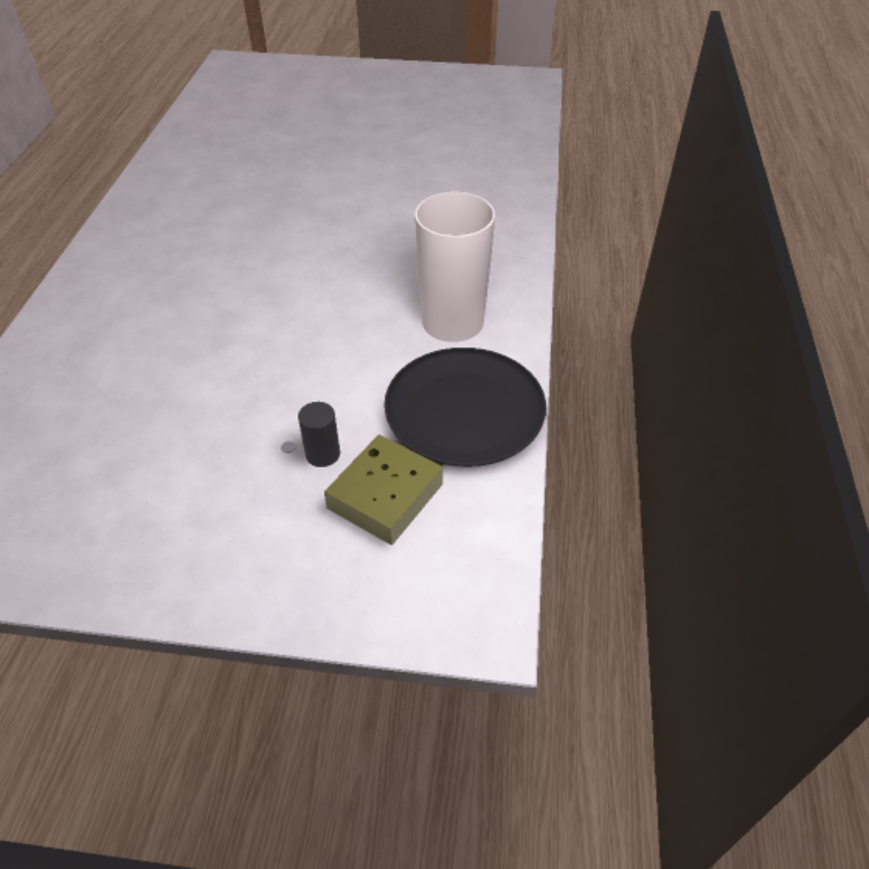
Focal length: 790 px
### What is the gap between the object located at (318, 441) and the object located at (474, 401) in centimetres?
7

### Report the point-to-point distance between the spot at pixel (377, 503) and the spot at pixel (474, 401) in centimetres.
24

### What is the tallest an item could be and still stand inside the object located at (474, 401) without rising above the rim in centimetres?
2

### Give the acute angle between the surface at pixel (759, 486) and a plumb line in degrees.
0

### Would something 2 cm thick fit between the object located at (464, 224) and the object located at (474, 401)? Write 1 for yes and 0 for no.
1

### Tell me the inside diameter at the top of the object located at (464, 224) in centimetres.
11

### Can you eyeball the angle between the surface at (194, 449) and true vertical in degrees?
90

